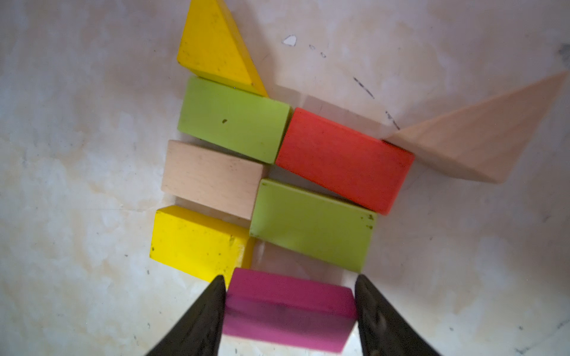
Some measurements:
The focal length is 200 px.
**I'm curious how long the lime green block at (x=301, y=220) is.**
6.1 centimetres

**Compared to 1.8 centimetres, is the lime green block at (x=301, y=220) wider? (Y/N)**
Y

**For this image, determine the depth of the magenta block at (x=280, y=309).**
8.7 centimetres

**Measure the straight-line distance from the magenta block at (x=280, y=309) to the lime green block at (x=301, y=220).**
3.9 centimetres

